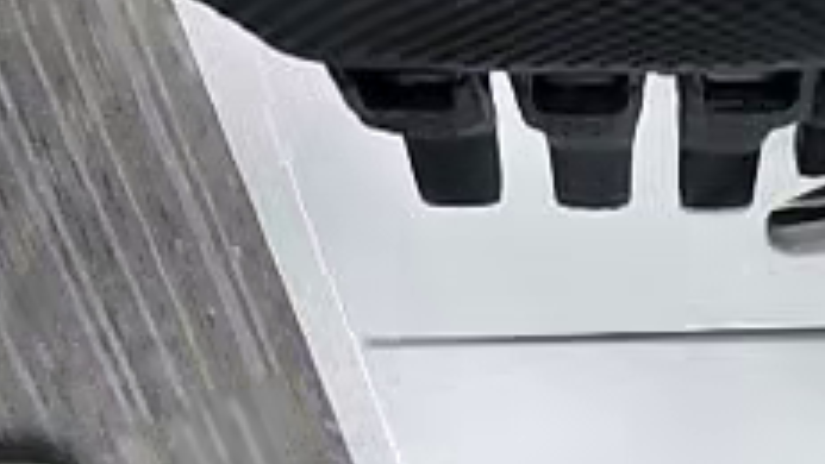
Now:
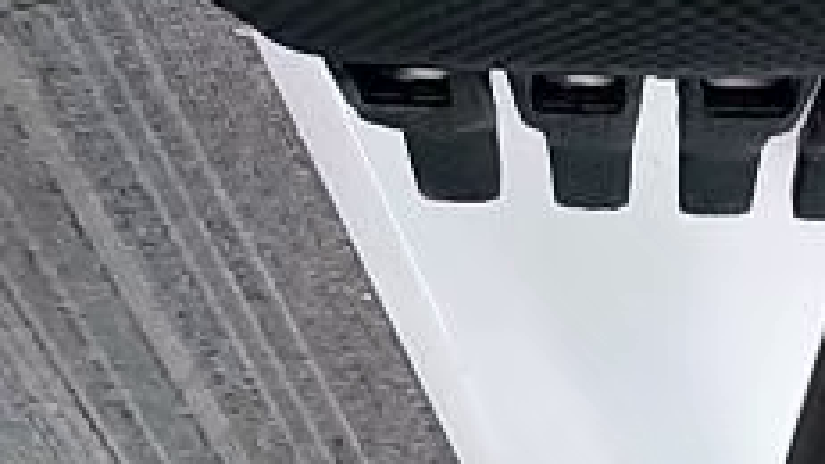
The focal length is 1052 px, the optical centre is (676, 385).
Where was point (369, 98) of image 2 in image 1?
on the gripper
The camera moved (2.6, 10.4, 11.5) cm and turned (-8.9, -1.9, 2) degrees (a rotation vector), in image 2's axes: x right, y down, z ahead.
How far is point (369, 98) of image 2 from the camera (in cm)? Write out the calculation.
Same point in image 1: it moves with the camera, so can't triangulate
Estimated depth ~ 12.6 cm
